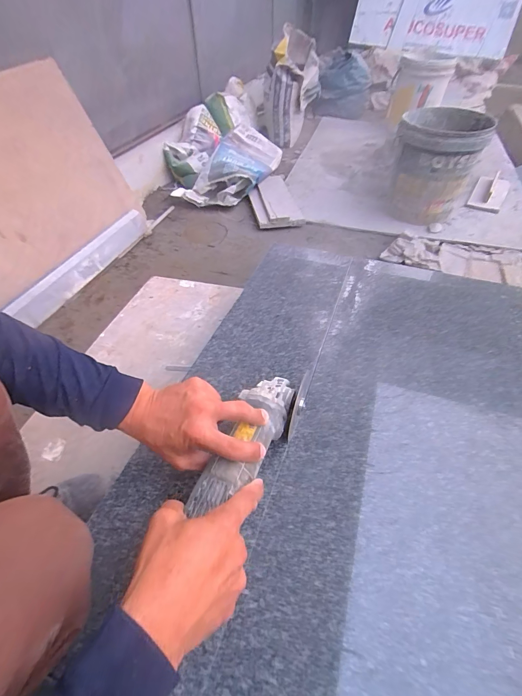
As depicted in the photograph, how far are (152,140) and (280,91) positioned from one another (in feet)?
2.50

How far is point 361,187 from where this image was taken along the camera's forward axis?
1477 mm

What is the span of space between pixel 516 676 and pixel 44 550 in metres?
0.47

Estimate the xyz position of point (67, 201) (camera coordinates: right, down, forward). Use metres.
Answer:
(-0.611, -0.462, 1.050)

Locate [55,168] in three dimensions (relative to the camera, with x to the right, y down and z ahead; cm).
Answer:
(-63.2, -55.4, 102.5)

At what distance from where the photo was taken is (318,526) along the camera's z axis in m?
0.42

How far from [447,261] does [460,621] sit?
1.06 m

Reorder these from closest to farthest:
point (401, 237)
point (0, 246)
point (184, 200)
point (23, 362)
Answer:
point (23, 362), point (0, 246), point (401, 237), point (184, 200)

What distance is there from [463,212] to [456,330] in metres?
0.97

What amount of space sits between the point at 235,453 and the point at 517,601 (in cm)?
35.8

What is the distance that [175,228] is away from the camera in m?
1.35

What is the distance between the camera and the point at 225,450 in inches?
14.21

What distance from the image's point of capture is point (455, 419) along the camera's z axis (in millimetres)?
528

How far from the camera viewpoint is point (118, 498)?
45.0 cm

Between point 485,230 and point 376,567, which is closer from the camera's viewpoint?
point 376,567

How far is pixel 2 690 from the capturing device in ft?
0.83

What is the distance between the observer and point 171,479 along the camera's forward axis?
18.37 inches

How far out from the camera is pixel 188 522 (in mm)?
298

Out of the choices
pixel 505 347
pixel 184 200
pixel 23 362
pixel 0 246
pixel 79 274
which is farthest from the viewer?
pixel 184 200

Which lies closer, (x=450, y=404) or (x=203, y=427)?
(x=203, y=427)

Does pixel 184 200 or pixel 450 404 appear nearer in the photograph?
pixel 450 404

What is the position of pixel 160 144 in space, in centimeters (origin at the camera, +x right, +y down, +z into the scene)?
(-45.3, -91.6, 149.8)

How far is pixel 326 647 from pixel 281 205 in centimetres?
140.0
